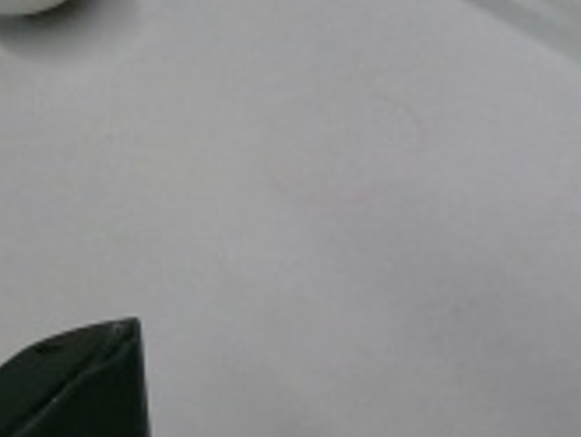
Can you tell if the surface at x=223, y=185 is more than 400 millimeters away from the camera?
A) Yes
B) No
B)
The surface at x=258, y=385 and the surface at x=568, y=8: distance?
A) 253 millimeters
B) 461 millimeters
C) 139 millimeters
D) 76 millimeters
C)
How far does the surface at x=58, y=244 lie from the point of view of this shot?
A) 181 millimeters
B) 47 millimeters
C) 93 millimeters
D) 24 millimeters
A)
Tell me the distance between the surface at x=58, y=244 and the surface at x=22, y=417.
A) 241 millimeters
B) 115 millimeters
B)
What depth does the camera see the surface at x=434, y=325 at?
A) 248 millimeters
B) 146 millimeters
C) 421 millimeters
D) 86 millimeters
B)
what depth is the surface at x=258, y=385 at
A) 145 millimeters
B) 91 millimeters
A)
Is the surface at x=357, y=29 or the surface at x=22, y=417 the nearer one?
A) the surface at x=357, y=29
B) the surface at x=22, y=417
B)
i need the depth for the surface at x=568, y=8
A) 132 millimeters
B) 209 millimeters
B)
